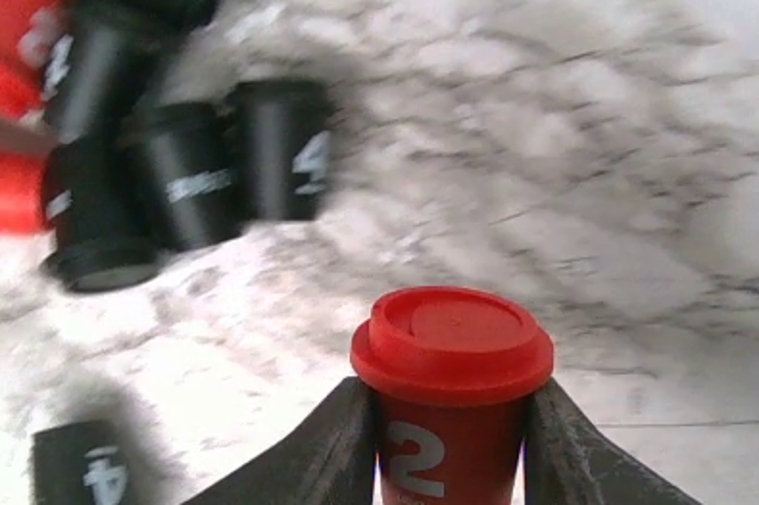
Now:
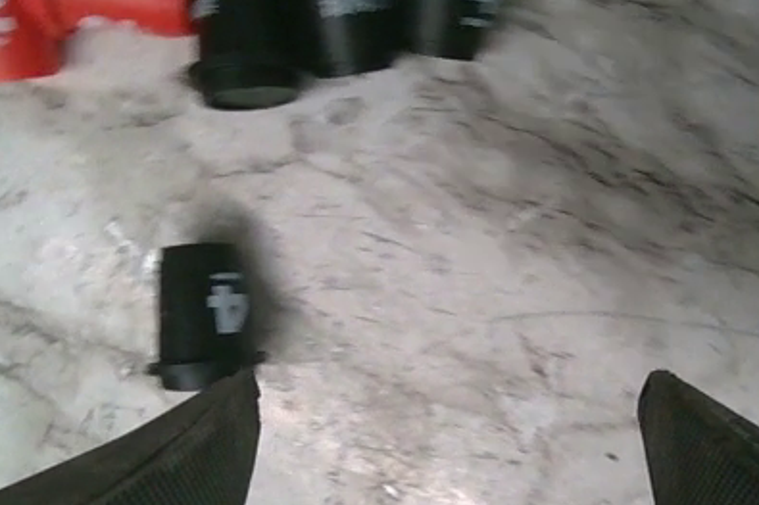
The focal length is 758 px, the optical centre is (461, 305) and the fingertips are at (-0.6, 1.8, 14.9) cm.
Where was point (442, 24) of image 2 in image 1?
[281, 193]
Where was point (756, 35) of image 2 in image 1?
[553, 170]
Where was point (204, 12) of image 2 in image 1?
[59, 209]
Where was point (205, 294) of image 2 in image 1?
[82, 473]
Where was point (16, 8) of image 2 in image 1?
out of view
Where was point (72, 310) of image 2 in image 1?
out of view
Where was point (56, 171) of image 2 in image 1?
out of view
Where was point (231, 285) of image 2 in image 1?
[108, 459]
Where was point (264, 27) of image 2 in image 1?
[117, 216]
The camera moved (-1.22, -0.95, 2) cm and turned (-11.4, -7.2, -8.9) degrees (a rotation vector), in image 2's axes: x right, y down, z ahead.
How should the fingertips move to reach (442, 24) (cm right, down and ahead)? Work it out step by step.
Match in image 1: (281, 193)
Lens distortion: small
With the camera's turn undone = (281, 193) rotated by (11.4, 7.2, 8.9) degrees = (404, 16)
Disparity in x = 404 - 442 = -38 px
Pixels from centre = 404 - 461 = -57 px
Depth = (focal length · move right - pixels from centre · move ahead) / disparity = (758 · (-1.22) - (-57) · 2) / (-38) = (-924.76 - (-114)) / (-38) = -810.76 / (-38) = 21.3 cm
Right of the camera = (x - centre x) · depth / focal length = (442 - 461) · 21.3 / 758 = -0.5 cm
Down from the camera = (y - centre y) · depth / focal length = (24 - 305) · 21.3 / 758 = -7.9 cm
Offset = (right, down, depth) - fingertips = (-0.5, -7.9, 21.3) - (-0.6, 1.8, 14.9) = (0.1, -9.7, 6.4) cm
If I closed now, would that point be between the fingertips? no
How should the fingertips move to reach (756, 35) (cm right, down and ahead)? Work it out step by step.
Match in image 1: (553, 170)
Lens distortion: small
With the camera's turn undone = (553, 170) rotated by (11.4, 7.2, 8.9) degrees = (694, 26)
Disparity in x = 694 - 756 = -62 px
Pixels from centre = 694 - 461 = 233 px
Depth = (focal length · move right - pixels from centre · move ahead) / disparity = (758 · (-1.22) - 233 · 2) / (-62) = (-924.76 - 466) / (-62) = -1390.76 / (-62) = 22.4 cm
Right of the camera = (x - centre x) · depth / focal length = (756 - 461) · 22.4 / 758 = 8.7 cm
Down from the camera = (y - centre y) · depth / focal length = (35 - 305) · 22.4 / 758 = -8.0 cm
Offset = (right, down, depth) - fingertips = (8.7, -8.0, 22.4) - (-0.6, 1.8, 14.9) = (9.3, -9.8, 7.5) cm
If I closed now, would that point be between the fingertips? no
